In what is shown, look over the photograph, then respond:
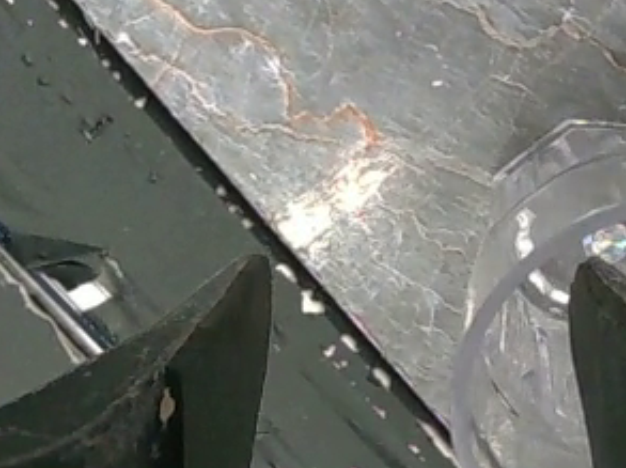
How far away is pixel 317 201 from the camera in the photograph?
238 millimetres

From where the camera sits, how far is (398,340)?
0.822 ft

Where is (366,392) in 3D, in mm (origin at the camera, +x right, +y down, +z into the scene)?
(17, 48, 257)

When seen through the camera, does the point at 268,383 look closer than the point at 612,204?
No

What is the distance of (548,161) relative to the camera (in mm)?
222

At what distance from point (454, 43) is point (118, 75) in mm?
91

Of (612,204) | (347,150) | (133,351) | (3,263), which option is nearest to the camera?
(133,351)

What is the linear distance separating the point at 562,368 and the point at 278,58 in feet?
0.400

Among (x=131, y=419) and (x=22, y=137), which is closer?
(x=131, y=419)

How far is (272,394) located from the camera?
0.261m

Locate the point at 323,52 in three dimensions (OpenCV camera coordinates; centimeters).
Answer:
(0.3, -4.8, 22.1)

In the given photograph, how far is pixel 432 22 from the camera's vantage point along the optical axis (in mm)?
213

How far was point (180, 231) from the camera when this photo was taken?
24.5 cm

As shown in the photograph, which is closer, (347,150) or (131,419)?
(131,419)

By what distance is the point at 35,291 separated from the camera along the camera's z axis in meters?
0.257

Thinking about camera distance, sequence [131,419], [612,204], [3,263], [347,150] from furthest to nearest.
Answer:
[3,263] > [347,150] > [612,204] > [131,419]

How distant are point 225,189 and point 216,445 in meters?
0.133

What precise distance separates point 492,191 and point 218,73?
0.081 metres

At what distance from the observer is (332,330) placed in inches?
9.89

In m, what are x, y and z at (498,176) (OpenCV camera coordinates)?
(0.051, -0.016, 0.226)

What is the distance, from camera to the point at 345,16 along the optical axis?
216mm

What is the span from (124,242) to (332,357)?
0.069 meters

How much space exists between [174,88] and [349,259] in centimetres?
6.8
